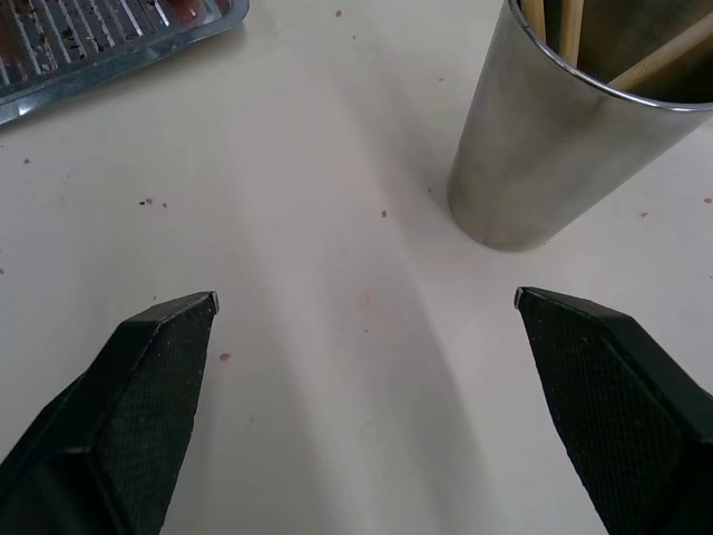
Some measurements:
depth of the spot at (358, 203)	7.0 in.
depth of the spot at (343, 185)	7.2 in.
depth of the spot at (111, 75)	7.4 in.
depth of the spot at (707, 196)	7.1 in.
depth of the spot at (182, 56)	8.0 in.
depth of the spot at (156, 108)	7.6 in.
